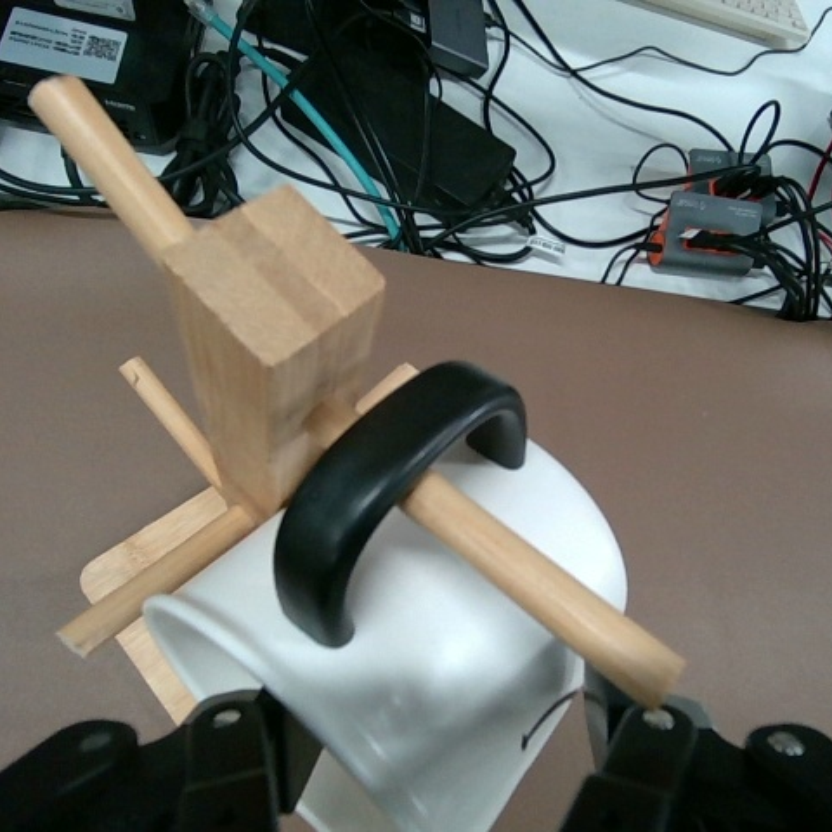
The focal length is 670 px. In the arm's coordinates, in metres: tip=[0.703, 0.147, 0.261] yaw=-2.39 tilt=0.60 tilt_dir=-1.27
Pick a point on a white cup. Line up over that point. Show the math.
White cup: at (446, 692)
Spot straight below the gripper: (460, 677)
Gap right in the image ≈ -0.010 m
Gap up in the image ≈ -0.005 m
Image right, in the arm's axes = (cos(yaw), sin(yaw)) = (cos(-2.39), sin(-2.39)) = (-0.731, -0.683)
Image up, in the arm's axes = (-sin(yaw), cos(yaw)) = (0.683, -0.731)
Move = gap right × image right + gap up × image up = -0.010 × (-0.731, -0.683) + (-0.005) × (0.683, -0.731) = (0.004, 0.010) m
Goal = tip + move = (0.703, 0.147) + (0.004, 0.010) = (0.707, 0.157) m
Distance to move = √(0.004² + 0.010²) = 0.011 m
Lined up before the move (within 0.02 m)? 0.011 < 0.02, so yes
